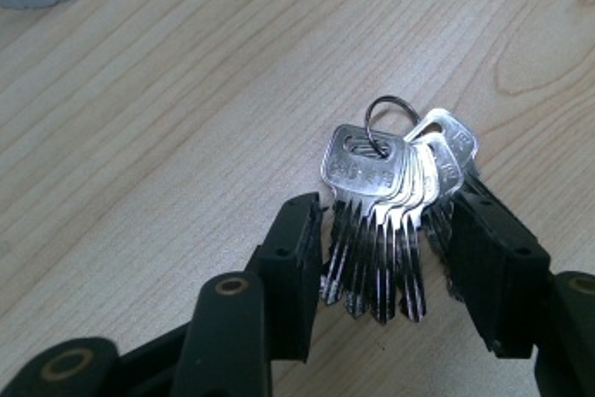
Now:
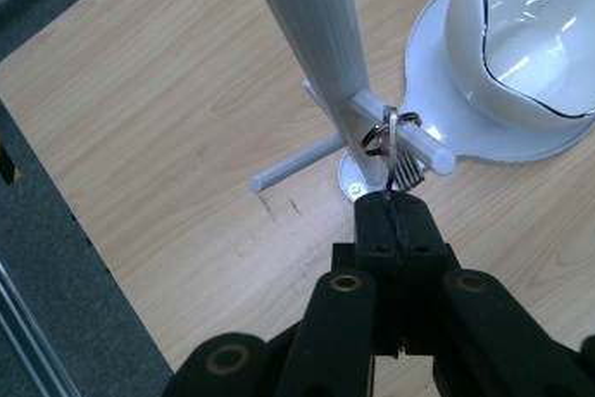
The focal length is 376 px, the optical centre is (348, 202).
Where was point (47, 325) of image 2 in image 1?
out of view
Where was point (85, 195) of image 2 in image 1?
out of view
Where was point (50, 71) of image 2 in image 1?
out of view
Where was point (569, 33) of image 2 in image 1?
out of view
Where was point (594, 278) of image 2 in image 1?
[584, 119]
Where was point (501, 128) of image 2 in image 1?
out of view
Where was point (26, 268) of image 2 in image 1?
out of view
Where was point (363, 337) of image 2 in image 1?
on the gripper
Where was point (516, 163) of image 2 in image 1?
out of view
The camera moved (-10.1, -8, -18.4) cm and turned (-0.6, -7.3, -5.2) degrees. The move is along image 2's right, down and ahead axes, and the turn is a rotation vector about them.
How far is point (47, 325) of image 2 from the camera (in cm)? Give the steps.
Same point in image 1: out of view, so can't triangulate
Depth by eye ≈ 100.4 cm
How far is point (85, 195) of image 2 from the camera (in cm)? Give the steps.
Same point in image 1: out of view, so can't triangulate
Depth by eye ≈ 34.3 cm
